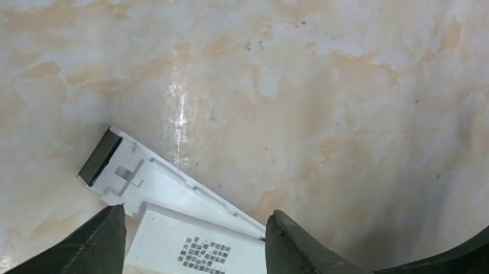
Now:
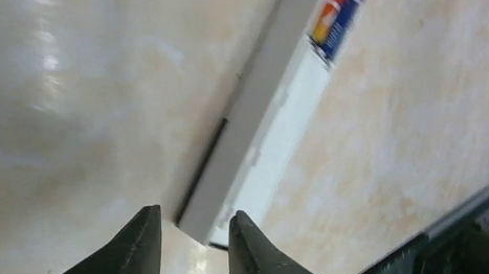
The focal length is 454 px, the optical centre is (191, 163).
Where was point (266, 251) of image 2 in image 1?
on the gripper
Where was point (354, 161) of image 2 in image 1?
out of view
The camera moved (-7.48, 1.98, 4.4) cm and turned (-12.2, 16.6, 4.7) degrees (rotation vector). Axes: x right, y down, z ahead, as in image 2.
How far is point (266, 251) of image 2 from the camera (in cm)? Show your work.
In image 1: it moves with the camera, so can't triangulate
Depth by eye ≈ 10.5 cm
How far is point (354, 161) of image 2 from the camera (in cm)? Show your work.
In image 1: out of view, so can't triangulate
Depth by eye ≈ 28.5 cm
